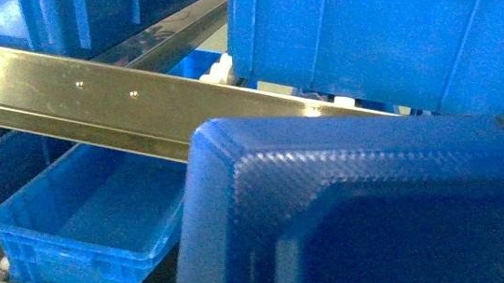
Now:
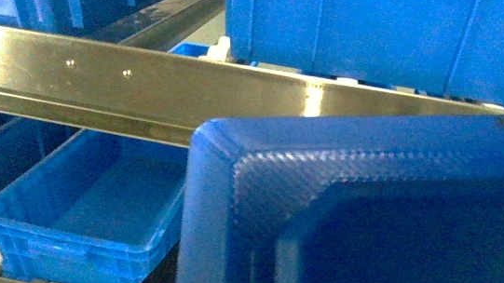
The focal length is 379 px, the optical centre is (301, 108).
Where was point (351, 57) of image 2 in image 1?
[349, 76]
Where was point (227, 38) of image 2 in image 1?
[229, 57]
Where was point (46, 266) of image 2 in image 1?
[52, 272]
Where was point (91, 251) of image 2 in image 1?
[96, 258]
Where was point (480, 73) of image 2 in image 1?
[472, 92]
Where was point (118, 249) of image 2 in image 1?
[122, 256]
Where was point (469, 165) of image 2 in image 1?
on the gripper
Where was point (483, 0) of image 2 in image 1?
[474, 24]
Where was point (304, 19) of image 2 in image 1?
[303, 40]
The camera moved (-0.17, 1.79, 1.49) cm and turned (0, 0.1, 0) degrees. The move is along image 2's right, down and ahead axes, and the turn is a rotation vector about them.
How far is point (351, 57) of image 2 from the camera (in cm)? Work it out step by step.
In image 1: (349, 76)
Lens distortion: small
Corrected for the turn = (349, 76) rotated by (0, -0.1, 0) degrees = (348, 76)
Parallax in y = 76 - 57 = 19 px
Pixels from centre = 76 - 108 = -32 px
Depth = (focal length * move down - pixels from centre * move ahead) / parallax = (379 * 1.79 - (-32) * 1.49) / 19 = (678.41 - (-47.68)) / 19 = 726.09 / 19 = 38.2 cm
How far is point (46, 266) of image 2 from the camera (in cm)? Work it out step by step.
In image 1: (52, 272)
Lens distortion: small
Corrected for the turn = (52, 272) rotated by (0, -0.1, 0) degrees = (51, 272)
Parallax in y = 272 - 266 = 6 px, too small to triangulate
Depth by eye ~ 67.0 cm
